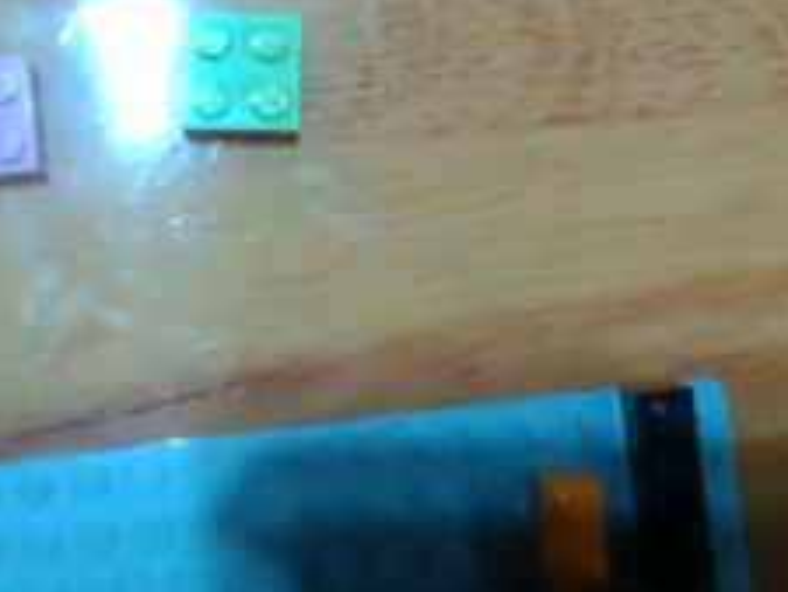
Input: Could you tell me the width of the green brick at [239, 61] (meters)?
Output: 0.016 m
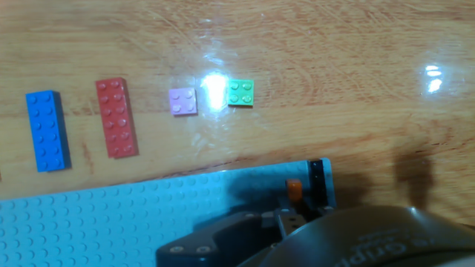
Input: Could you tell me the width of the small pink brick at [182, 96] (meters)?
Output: 0.016 m
